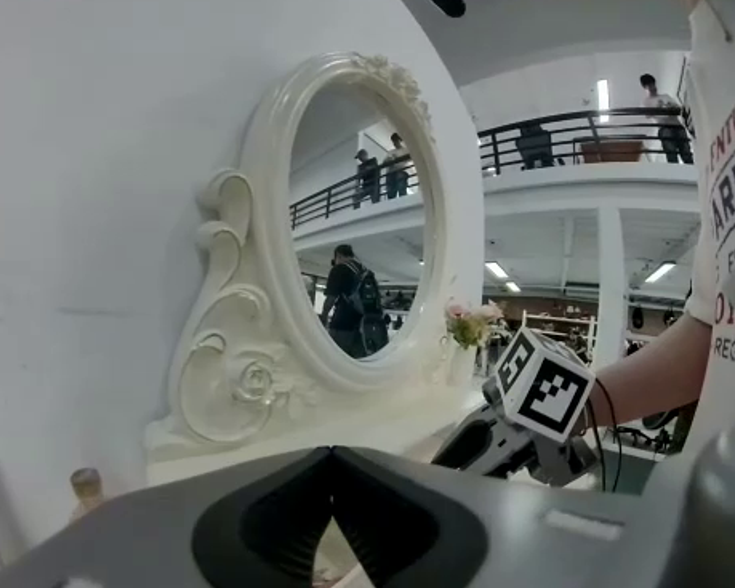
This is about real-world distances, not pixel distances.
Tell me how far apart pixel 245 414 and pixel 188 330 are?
0.391 ft

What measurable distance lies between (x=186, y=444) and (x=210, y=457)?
0.034 m

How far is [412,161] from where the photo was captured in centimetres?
62.4

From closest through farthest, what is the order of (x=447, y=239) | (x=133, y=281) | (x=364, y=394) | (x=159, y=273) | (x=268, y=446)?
1. (x=133, y=281)
2. (x=159, y=273)
3. (x=268, y=446)
4. (x=364, y=394)
5. (x=447, y=239)

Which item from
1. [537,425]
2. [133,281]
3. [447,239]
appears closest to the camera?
[537,425]

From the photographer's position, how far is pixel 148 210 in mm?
201

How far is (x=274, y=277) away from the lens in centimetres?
26.8

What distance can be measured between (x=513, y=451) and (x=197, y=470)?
321mm

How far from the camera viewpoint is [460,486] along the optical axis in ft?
0.204

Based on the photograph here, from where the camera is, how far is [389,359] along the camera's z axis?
1.571 feet

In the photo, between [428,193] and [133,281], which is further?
[428,193]

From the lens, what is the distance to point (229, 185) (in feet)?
0.743

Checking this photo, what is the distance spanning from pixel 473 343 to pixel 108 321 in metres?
0.794

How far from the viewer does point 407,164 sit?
0.614 metres

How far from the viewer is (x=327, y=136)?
15.42 inches

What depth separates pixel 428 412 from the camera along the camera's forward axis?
1.513ft

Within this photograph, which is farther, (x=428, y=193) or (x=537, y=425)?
(x=428, y=193)

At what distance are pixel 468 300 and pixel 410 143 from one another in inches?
19.84

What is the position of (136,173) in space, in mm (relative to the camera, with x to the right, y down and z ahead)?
(-245, -146, 189)

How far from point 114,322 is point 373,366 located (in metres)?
0.391

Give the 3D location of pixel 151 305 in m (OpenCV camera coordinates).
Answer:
(-0.231, 0.004, 0.202)

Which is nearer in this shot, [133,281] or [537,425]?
[537,425]

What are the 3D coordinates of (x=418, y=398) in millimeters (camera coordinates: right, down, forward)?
(130, 250, 553)
